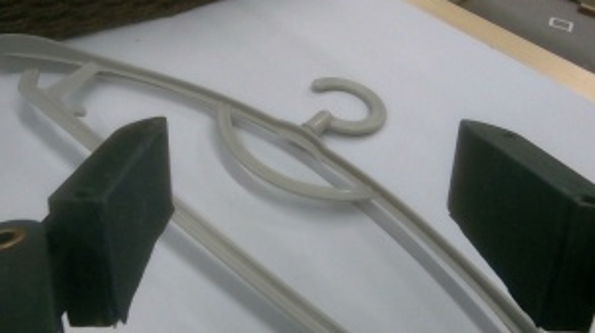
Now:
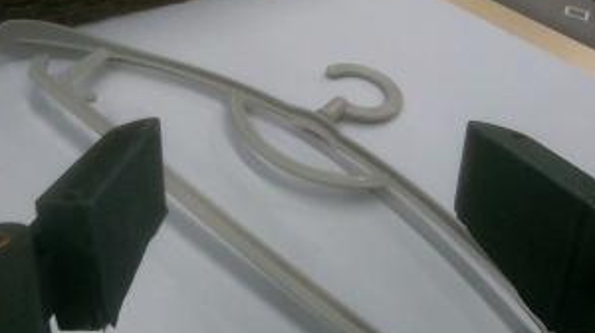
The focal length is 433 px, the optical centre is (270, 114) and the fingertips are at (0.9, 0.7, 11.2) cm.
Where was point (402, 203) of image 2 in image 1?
[385, 215]
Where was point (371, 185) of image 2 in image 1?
[355, 197]
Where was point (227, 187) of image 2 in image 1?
[213, 200]
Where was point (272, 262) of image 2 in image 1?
[257, 275]
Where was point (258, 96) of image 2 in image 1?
[245, 110]
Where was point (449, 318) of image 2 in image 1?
[428, 327]
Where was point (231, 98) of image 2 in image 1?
[218, 111]
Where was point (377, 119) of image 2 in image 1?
[361, 133]
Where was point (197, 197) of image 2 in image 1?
[183, 210]
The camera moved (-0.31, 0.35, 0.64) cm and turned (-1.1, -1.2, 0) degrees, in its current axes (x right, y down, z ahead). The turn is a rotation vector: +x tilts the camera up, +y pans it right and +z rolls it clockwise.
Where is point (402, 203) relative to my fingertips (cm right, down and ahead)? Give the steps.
In image 1: (385, 215)
Lens distortion: small
Corrected for the turn = (385, 215) rotated by (1.1, 1.2, 0) degrees = (394, 207)
Parallax in x = 394 - 402 = -8 px, too small to triangulate
Estimated depth ≈ 24.7 cm
Right of the camera = (x - centre x) × depth / focal length = (402 - 270) × 24.7 / 433 = 7.5 cm
Down from the camera = (y - centre y) × depth / focal length = (203 - 114) × 24.7 / 433 = 5.1 cm
Offset = (right, down, depth) - fingertips = (7.5, 5.1, 24.7) - (0.9, 0.7, 11.2) = (6.6, 4.4, 13.5) cm
Is that point where the fingertips would close? no
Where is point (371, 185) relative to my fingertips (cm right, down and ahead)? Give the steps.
In image 1: (355, 197)
Lens distortion: small
Corrected for the turn = (355, 197) rotated by (1.1, 1.2, 0) degrees = (364, 189)
Parallax in x = 364 - 371 = -7 px, too small to triangulate
Estimated depth ≈ 24.0 cm
Right of the camera = (x - centre x) × depth / focal length = (371 - 270) × 24.0 / 433 = 5.6 cm
Down from the camera = (y - centre y) × depth / focal length = (185 - 114) × 24.0 / 433 = 3.9 cm
Offset = (right, down, depth) - fingertips = (5.6, 3.9, 24.0) - (0.9, 0.7, 11.2) = (4.7, 3.2, 12.8) cm
Is that point where the fingertips would close? no
